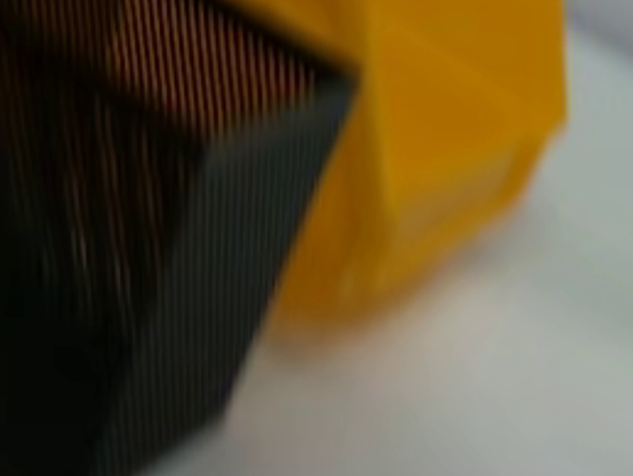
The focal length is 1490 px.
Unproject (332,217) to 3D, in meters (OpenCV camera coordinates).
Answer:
(0.005, -0.006, 0.431)

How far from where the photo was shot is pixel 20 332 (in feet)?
1.127

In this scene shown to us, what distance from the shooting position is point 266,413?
0.426 metres

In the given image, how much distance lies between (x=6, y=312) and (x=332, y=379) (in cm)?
13.4

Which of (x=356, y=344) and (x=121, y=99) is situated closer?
(x=121, y=99)

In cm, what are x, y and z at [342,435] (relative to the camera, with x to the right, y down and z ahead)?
(0.7, 5.6, 43.0)

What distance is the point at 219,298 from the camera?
0.358 meters

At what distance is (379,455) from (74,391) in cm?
11.7

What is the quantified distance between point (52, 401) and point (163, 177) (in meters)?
0.066

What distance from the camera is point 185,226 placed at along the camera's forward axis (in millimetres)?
316

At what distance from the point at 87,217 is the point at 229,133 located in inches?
1.53

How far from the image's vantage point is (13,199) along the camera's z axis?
333mm

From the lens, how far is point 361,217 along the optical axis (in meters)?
0.424

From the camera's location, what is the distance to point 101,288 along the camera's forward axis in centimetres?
32.9

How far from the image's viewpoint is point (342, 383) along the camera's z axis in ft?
1.488

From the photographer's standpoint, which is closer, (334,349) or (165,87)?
(165,87)

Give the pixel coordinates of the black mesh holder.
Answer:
(118, 226)

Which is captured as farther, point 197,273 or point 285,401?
point 285,401
